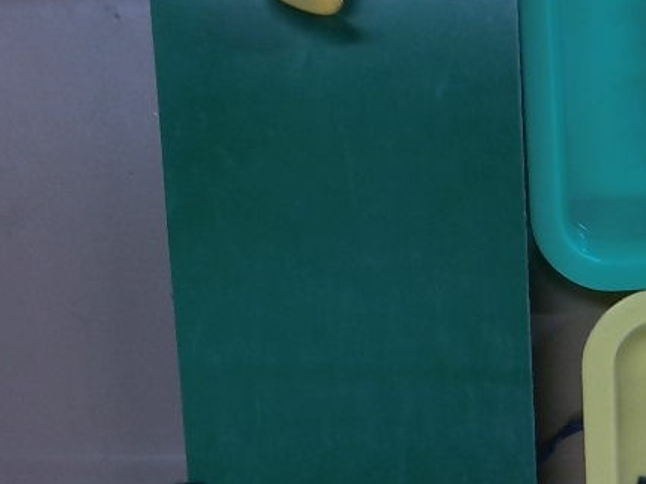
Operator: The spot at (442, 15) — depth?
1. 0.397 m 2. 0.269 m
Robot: 2
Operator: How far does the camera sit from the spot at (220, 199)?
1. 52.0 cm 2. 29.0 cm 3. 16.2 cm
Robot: 2
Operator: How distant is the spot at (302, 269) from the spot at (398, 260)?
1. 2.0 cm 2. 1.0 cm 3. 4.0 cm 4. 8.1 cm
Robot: 3
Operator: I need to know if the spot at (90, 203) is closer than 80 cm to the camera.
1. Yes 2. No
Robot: 1
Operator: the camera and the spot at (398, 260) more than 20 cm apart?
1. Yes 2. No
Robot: 1
